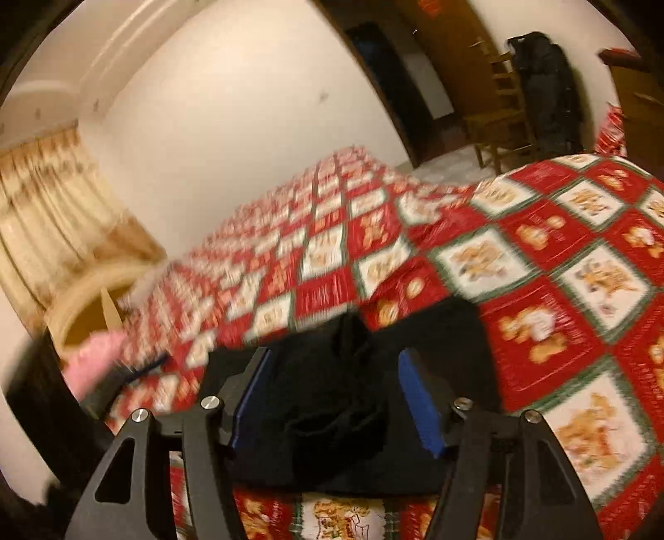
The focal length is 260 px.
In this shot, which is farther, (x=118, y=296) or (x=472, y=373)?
(x=118, y=296)

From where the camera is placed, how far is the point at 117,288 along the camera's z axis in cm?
144.8

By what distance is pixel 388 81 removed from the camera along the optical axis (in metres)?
2.758

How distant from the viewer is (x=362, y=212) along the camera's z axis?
493 millimetres

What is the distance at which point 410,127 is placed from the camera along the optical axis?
123.69 inches

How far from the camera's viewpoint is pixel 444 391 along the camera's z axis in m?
0.078

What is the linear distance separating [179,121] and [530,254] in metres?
2.737

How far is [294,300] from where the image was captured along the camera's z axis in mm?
385

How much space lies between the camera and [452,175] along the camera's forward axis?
177.0cm

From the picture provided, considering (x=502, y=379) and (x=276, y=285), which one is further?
(x=276, y=285)

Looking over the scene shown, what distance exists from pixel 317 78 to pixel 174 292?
81.93 inches

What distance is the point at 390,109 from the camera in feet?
6.242

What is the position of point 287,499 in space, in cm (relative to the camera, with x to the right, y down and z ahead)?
(-4.1, 18.7, 16.3)

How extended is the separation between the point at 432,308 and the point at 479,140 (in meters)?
1.881

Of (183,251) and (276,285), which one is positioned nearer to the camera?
(276,285)

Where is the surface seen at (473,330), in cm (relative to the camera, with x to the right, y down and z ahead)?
(9.8, 3.1, 15.9)

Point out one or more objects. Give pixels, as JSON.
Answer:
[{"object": "pants", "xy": [353, 398]}]

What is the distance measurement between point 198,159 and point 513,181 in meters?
2.527
